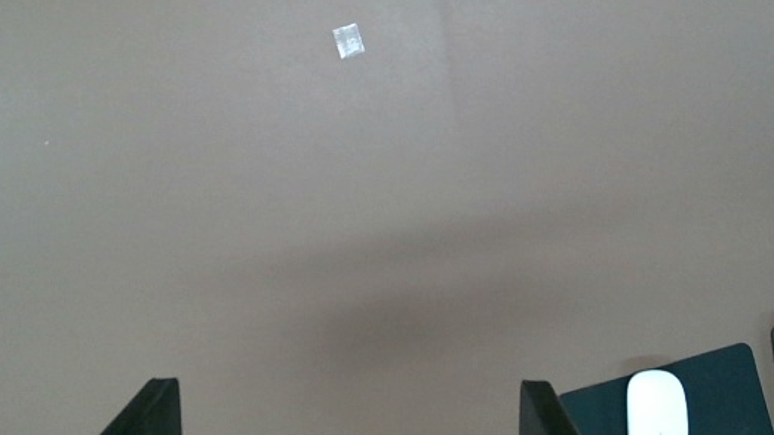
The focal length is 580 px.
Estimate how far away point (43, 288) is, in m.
0.60
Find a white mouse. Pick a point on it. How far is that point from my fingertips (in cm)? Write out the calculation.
Where the fingertips would meet: at (351, 393), depth: about 16.4 cm
White mouse: at (657, 414), depth: about 57.1 cm
Forward = object depth - fingertip depth = 57.1 - 16.4 = 40.7 cm
Right of the fingertips: about 28.1 cm
Down from the fingertips: about 17.7 cm
Distance = sqrt(forward^2 + right^2 + down^2) = sqrt(40.7^2 + 28.1^2 + 17.7^2) = 52.5 cm
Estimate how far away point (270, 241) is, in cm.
58.9
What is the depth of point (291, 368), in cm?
60.3
